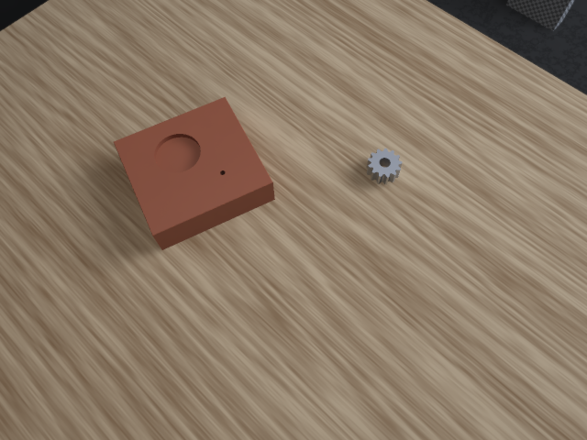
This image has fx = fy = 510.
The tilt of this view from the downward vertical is 26°.
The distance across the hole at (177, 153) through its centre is 4.4cm.
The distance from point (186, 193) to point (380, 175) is 18.4cm.
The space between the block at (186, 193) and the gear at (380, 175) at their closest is 9.6cm.
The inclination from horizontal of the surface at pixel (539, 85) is 0°.
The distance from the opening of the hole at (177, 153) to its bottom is 0.6cm.
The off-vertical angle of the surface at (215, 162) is 90°.
